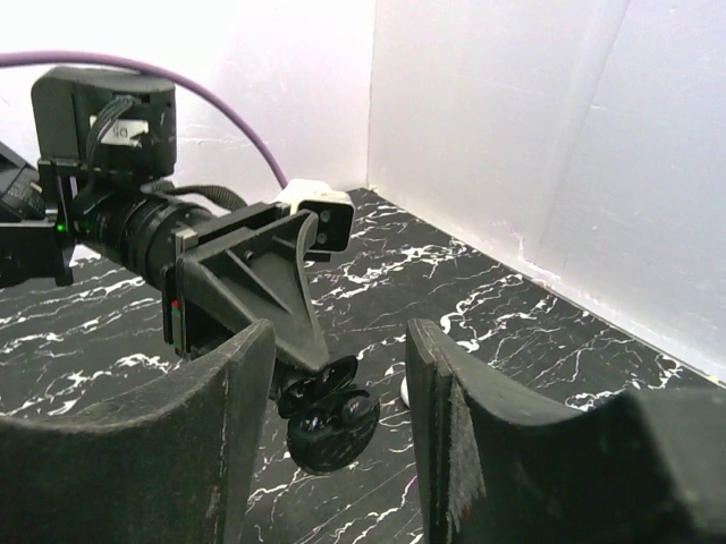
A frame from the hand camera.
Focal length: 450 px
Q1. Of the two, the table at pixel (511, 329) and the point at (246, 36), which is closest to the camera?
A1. table at pixel (511, 329)

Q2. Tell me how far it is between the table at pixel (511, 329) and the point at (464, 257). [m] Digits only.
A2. 0.170

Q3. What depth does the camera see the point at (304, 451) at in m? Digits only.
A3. 0.192

